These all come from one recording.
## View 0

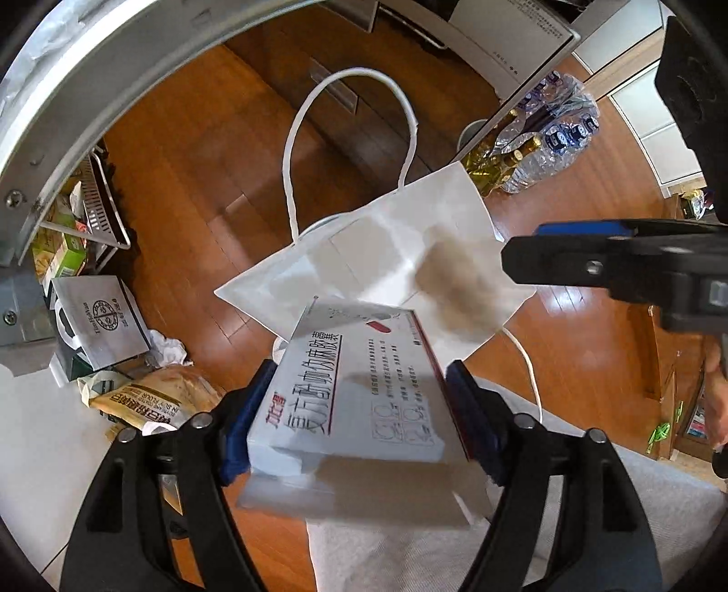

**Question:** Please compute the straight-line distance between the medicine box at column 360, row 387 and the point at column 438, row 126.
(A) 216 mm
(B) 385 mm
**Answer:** (B) 385 mm

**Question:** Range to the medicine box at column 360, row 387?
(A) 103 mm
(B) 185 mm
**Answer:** (A) 103 mm

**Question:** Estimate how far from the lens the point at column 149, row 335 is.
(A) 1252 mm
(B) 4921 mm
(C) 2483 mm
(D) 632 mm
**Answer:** (D) 632 mm

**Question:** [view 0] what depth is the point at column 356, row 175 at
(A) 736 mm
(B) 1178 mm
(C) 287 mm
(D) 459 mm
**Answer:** (A) 736 mm

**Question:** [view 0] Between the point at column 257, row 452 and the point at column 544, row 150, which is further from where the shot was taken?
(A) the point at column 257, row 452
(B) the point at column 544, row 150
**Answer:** (B) the point at column 544, row 150

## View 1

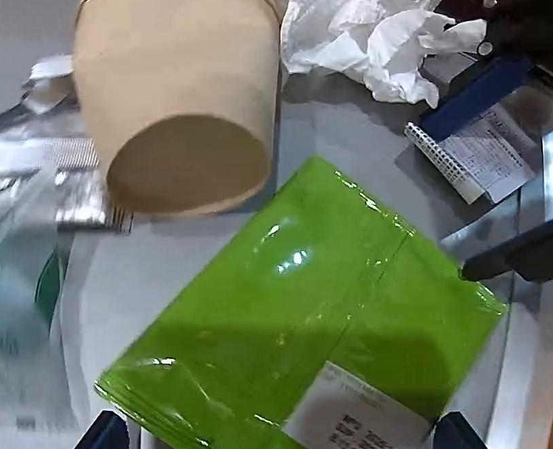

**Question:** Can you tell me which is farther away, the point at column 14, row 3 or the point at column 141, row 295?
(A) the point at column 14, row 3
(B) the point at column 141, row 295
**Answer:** (A) the point at column 14, row 3

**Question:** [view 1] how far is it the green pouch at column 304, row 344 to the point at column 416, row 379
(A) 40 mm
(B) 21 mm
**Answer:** (A) 40 mm

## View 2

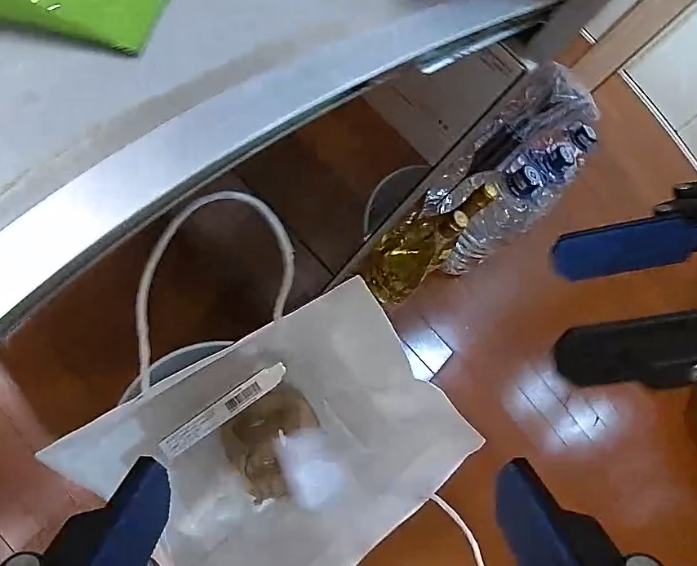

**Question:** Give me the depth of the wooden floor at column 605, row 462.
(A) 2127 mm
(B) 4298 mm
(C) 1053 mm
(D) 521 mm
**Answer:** (C) 1053 mm

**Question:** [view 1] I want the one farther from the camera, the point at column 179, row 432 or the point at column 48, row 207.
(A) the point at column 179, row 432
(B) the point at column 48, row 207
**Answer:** (B) the point at column 48, row 207

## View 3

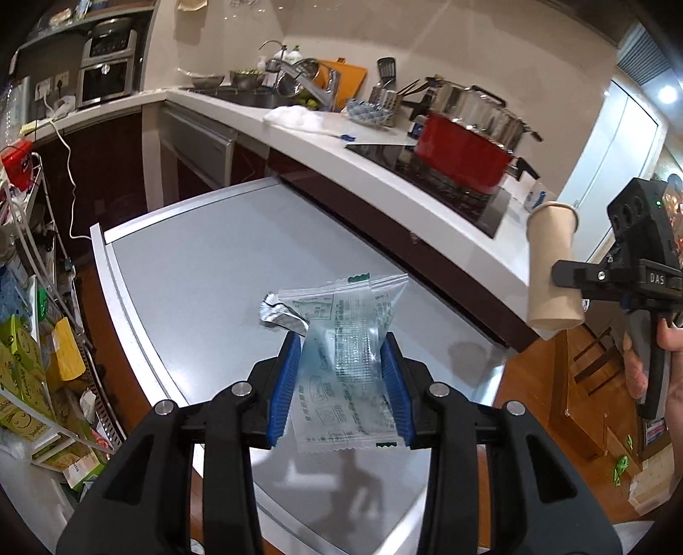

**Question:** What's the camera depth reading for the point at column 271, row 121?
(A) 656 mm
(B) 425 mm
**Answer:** (B) 425 mm

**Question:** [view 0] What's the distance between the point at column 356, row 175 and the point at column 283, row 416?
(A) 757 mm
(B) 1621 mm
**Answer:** (A) 757 mm

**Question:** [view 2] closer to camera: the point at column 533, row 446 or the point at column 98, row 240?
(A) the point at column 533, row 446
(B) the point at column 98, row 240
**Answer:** (B) the point at column 98, row 240

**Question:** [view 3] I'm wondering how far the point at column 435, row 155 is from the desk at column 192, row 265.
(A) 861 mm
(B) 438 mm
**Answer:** (B) 438 mm

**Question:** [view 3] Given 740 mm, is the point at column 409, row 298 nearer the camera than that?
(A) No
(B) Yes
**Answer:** (B) Yes

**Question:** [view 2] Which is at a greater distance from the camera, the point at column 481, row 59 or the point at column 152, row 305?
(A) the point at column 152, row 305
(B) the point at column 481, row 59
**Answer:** (A) the point at column 152, row 305

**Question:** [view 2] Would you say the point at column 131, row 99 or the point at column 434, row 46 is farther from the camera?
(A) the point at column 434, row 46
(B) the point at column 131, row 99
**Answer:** (A) the point at column 434, row 46

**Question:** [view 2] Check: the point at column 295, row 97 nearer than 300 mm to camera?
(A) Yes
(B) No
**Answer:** (A) Yes

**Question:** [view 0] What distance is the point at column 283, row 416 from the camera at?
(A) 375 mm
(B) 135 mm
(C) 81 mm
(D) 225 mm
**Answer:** (C) 81 mm

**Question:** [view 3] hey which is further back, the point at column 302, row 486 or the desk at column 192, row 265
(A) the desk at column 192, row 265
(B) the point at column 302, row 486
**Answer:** (A) the desk at column 192, row 265

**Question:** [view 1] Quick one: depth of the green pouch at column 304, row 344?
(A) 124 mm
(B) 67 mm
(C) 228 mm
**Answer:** (A) 124 mm

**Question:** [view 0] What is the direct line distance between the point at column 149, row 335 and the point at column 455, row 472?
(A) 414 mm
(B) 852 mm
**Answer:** (B) 852 mm

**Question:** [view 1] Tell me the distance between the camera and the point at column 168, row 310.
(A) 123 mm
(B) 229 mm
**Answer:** (A) 123 mm

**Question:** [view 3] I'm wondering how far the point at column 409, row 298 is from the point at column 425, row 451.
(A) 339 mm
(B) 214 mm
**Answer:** (B) 214 mm

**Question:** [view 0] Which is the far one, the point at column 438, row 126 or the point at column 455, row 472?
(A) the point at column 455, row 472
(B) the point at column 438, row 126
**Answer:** (B) the point at column 438, row 126

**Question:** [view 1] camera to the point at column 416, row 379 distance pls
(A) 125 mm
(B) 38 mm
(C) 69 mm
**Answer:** (A) 125 mm

